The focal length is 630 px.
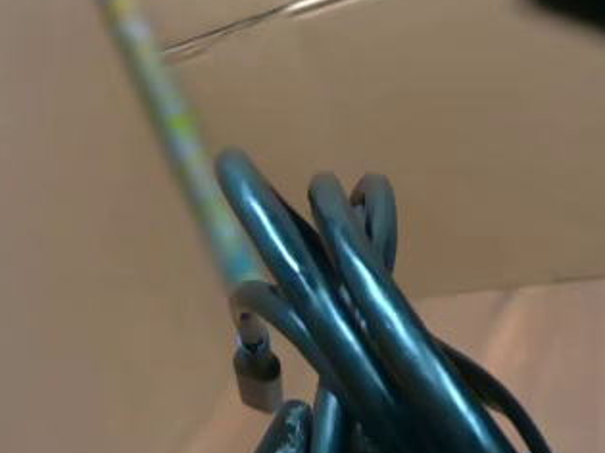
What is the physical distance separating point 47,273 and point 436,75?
0.488m

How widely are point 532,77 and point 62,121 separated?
0.533 m

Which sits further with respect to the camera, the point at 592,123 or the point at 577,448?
the point at 592,123

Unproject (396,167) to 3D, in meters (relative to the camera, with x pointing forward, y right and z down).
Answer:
(0.805, 0.123, -0.076)

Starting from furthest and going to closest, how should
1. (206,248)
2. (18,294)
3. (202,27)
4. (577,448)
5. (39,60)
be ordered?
(206,248) > (202,27) > (39,60) > (18,294) > (577,448)

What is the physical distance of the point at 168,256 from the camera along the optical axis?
841mm

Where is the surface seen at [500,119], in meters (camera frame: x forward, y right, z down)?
(0.721, 0.234, -0.126)

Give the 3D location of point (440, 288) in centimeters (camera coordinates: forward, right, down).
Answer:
(87.8, 19.7, 8.8)

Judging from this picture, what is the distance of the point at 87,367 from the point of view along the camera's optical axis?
70.9 cm

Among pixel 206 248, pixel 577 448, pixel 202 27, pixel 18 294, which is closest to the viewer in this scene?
pixel 577 448

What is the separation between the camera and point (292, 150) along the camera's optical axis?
2.805 ft

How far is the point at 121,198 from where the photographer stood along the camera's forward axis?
781 millimetres

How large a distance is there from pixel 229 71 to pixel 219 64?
0.054 feet

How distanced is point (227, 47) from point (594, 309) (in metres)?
0.566

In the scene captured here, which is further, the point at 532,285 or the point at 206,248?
the point at 206,248

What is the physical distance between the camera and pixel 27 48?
27.08 inches

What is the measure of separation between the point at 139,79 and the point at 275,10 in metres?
0.209

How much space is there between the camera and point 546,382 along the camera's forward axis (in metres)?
0.663

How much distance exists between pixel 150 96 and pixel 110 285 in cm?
26.7

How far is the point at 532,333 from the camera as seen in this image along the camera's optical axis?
74.2cm

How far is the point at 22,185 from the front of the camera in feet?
2.183

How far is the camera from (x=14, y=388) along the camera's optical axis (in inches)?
24.97
